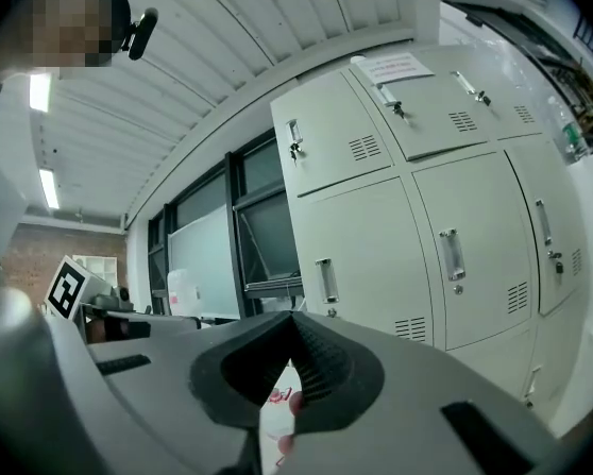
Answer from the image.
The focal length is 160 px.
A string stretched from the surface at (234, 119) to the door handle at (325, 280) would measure 1.699 m.
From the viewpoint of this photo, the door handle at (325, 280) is 0.379 m away.
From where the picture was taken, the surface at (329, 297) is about 0.370 m away.
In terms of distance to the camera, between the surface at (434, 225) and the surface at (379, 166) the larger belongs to the surface at (379, 166).
